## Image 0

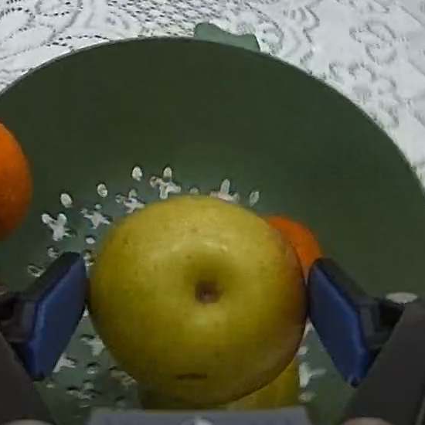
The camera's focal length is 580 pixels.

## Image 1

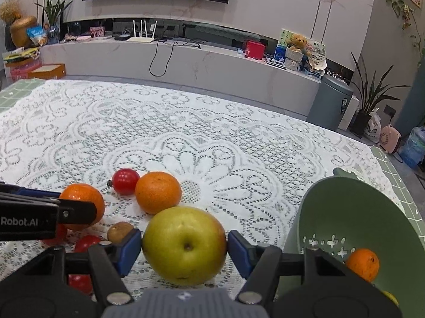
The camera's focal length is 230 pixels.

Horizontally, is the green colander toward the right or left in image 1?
Right.
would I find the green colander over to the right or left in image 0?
Left.
